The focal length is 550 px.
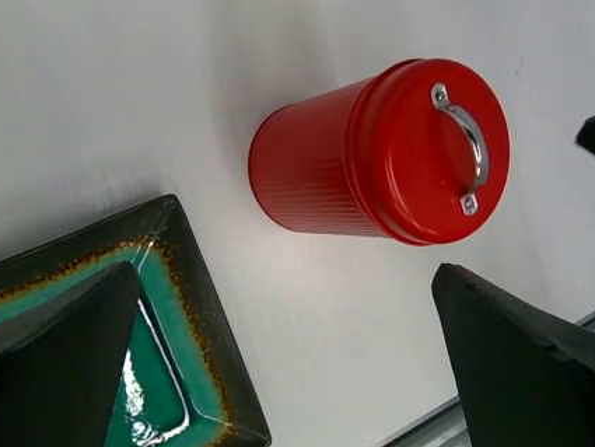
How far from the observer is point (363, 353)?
48.2 cm

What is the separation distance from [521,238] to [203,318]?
365mm

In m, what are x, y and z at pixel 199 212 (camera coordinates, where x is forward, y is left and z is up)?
(0.404, 0.073, 0.009)

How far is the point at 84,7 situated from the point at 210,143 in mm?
125

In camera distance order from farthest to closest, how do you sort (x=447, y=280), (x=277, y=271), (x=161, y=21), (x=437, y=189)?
(x=277, y=271) → (x=161, y=21) → (x=437, y=189) → (x=447, y=280)

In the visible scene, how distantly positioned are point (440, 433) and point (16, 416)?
51.2 centimetres

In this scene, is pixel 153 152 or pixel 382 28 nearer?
pixel 153 152

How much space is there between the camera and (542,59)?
1.942 ft

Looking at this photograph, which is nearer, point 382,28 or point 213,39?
point 213,39

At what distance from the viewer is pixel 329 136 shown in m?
0.320

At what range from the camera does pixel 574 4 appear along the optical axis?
24.38 inches

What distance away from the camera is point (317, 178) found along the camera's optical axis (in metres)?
0.336

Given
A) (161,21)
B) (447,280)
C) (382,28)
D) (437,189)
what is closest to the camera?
(447,280)

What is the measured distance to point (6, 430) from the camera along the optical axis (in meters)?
0.082

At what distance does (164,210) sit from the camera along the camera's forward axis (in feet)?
1.208

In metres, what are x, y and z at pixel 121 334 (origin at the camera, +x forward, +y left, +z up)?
(0.135, 0.044, -0.027)

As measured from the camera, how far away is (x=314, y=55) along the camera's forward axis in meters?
0.449

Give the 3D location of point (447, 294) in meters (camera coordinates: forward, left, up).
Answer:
(0.141, -0.039, -0.018)

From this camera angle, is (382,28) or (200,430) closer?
(200,430)

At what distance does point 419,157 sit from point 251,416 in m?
0.235

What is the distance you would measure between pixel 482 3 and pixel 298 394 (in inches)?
16.47

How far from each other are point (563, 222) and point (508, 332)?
1.896 ft

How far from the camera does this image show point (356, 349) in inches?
18.83
